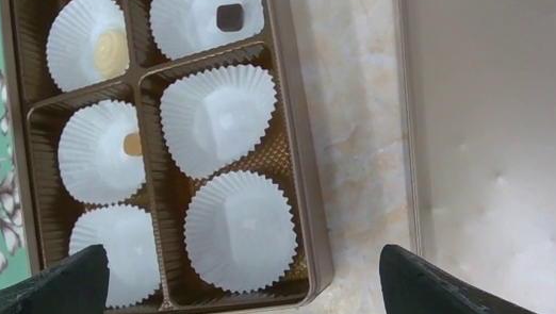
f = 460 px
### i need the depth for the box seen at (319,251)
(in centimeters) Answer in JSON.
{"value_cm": 27.3}

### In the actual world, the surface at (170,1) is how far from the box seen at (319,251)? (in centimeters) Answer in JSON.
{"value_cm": 20.3}

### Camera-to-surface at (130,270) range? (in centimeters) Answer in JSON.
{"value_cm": 33.1}

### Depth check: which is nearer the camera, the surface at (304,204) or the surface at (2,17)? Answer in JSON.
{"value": "surface at (304,204)"}

